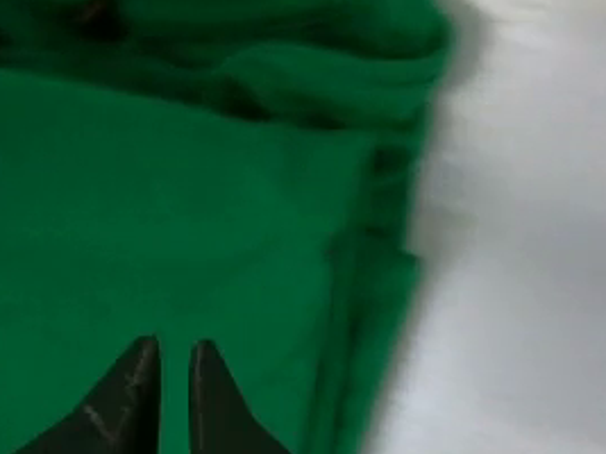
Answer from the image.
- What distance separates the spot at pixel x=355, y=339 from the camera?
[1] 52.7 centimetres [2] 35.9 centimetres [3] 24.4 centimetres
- 3
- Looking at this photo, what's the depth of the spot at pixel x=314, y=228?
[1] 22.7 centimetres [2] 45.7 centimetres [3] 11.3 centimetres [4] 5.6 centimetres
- 1
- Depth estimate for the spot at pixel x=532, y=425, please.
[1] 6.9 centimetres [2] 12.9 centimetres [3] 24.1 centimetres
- 3
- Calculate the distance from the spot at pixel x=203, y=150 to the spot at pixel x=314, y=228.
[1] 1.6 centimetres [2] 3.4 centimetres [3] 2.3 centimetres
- 2
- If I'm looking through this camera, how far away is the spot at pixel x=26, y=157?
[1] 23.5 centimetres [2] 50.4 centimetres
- 1
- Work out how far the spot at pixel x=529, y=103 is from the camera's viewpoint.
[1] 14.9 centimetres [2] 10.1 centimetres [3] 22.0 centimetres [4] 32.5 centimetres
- 3
